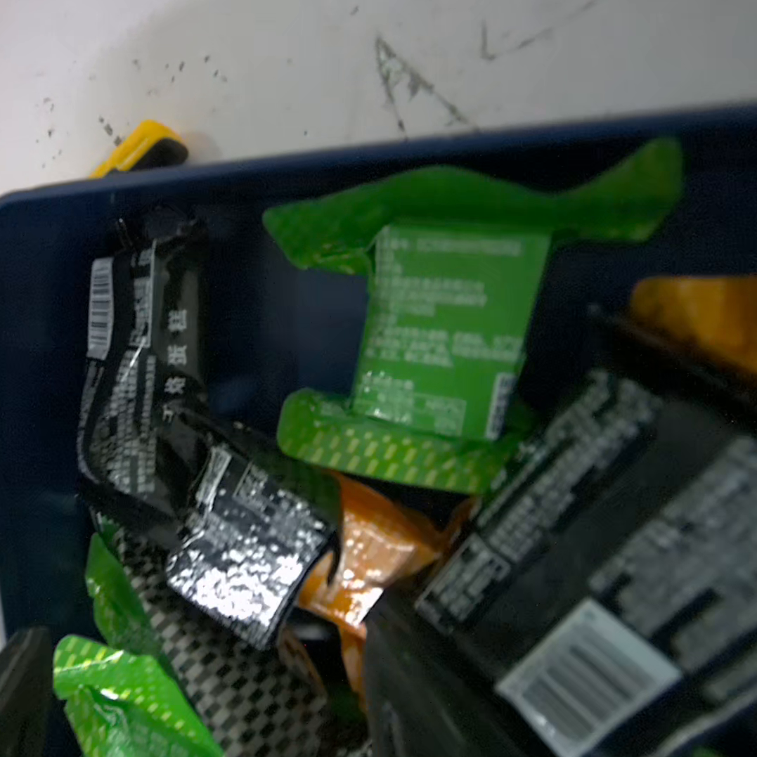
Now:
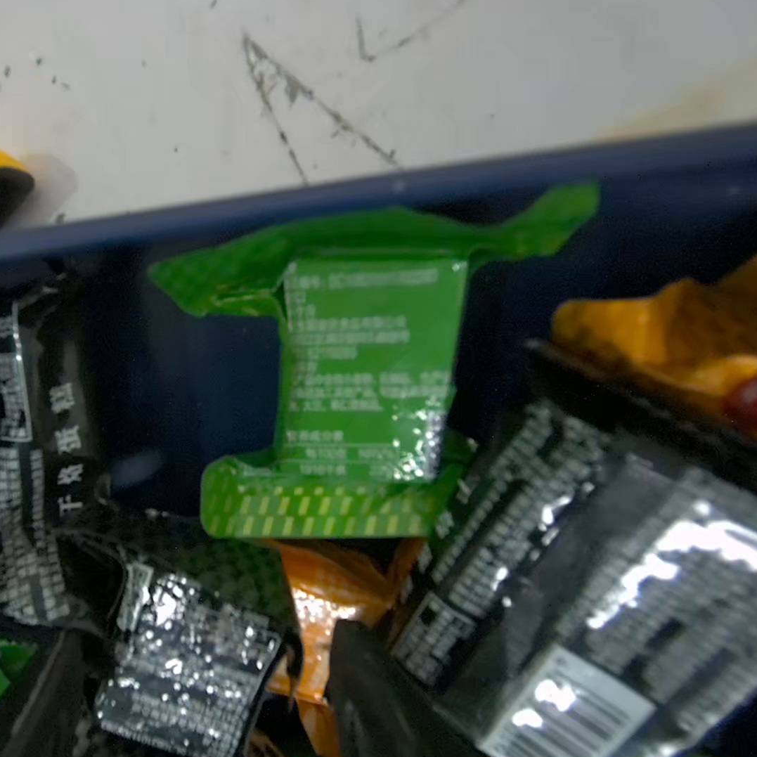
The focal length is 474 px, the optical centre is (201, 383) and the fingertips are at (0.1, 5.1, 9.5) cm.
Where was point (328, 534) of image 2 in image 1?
[389, 477]
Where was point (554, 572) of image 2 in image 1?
[594, 528]
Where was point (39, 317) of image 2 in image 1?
[170, 252]
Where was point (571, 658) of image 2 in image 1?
[600, 614]
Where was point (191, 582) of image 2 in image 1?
[260, 472]
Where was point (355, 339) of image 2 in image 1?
[434, 298]
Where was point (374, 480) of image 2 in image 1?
[438, 433]
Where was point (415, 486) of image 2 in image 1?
[478, 447]
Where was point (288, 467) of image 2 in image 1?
[359, 407]
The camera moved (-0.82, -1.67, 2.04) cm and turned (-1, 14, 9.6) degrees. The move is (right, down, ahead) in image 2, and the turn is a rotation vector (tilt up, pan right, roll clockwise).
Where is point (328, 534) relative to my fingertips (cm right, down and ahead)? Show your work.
Match in image 1: (389, 477)
Lens distortion: small
Corrected for the turn = (389, 477) rotated by (1, -14, -9.6) degrees = (276, 441)
Shift in y = 441 - 534 = -93 px
Pixels from centre = 441 - 383 = 58 px
Depth = (focal length × move down - pixels from centre × move ahead) / shift = (474 × (-1.67) - 58 × 2.04) / (-93) = (-791.58 - 118.32) / (-93) = -909.9 / (-93) = 9.8 cm
Right of the camera ≈ 2.6 cm
Down from the camera ≈ 2.9 cm
From the fingertips = (right, down, depth) - fingertips = (2.6, 2.9, 9.8) - (0.1, 5.1, 9.5) = (2.5, -2.2, 0.3) cm
Between the fingers? no
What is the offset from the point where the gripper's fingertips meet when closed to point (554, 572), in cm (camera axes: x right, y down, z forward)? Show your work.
Match in image 1: (594, 528)
Lens distortion: small
Corrected for the turn = (594, 528) rotated by (1, -14, -9.6) degrees = (442, 450)
Shift in y = 450 - 572 = -122 px
Pixels from centre = 450 - 383 = 67 px
Depth = (focal length × move down - pixels from centre × move ahead) / shift = (474 × (-1.67) - 67 × 2.04) / (-122) = (-791.58 - 136.68) / (-122) = -928.26 / (-122) = 7.6 cm
Right of the camera ≈ 5.7 cm
Down from the camera ≈ 2.8 cm
From the fingertips = (right, down, depth) - fingertips = (5.7, 2.8, 7.6) - (0.1, 5.1, 9.5) = (5.6, -2.3, -1.9) cm
Between the fingers? no
